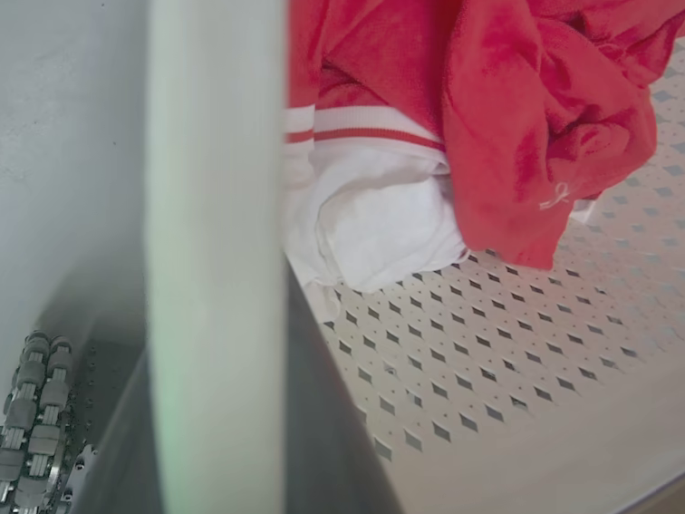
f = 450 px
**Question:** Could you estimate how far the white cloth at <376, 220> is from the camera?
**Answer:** 19.4 centimetres

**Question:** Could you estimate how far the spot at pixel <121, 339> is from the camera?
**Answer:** 45.1 centimetres

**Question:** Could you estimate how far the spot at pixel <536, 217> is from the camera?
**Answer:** 20.7 centimetres

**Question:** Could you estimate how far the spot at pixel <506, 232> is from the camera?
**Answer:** 20.6 centimetres

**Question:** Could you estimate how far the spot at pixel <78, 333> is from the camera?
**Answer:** 42.7 centimetres

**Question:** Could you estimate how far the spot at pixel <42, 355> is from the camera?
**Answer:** 37.0 centimetres

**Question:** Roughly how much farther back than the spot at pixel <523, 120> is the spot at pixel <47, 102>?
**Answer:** 15.4 centimetres

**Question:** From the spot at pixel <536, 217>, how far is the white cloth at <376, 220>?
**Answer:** 6.9 centimetres

